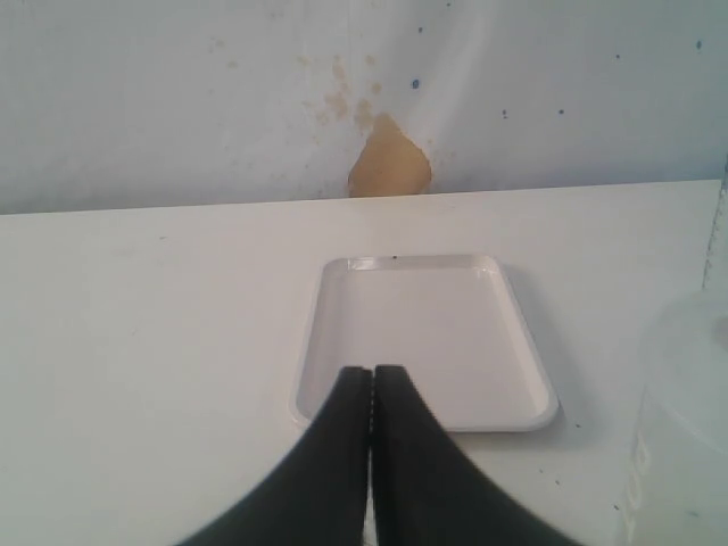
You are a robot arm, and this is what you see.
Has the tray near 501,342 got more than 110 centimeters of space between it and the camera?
No
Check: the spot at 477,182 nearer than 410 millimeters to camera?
No
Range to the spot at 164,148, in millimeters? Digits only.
714
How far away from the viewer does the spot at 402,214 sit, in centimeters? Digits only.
66.4
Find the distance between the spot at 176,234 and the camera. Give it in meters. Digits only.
0.650
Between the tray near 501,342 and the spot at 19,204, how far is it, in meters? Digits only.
0.658
